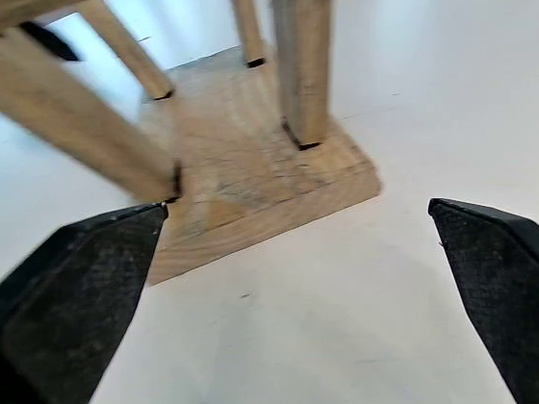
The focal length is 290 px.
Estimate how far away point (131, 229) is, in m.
0.079
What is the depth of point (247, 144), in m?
0.193
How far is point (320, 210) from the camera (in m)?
0.164
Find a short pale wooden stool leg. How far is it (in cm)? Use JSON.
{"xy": [154, 88], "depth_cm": 25.5}
